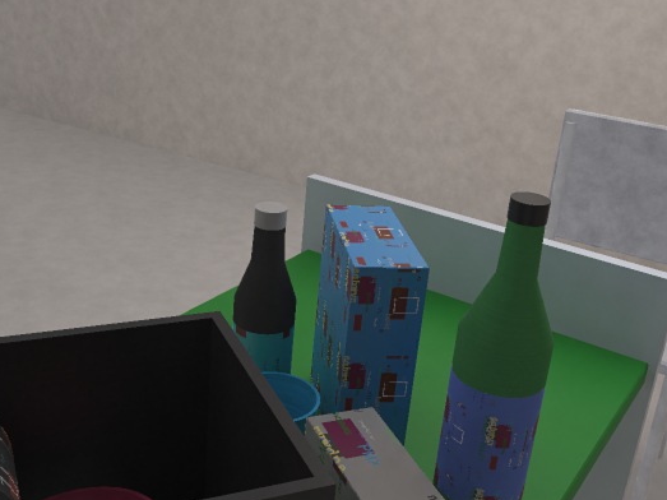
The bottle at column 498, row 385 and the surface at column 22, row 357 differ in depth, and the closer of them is the surface at column 22, row 357.
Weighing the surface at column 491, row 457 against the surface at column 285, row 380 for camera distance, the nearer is the surface at column 491, row 457.
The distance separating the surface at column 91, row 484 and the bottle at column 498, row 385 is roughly 31.3cm.
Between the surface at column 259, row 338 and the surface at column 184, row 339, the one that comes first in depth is the surface at column 184, row 339.
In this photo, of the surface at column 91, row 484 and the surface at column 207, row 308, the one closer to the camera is the surface at column 91, row 484.
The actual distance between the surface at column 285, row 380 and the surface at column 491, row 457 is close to 21.4cm.
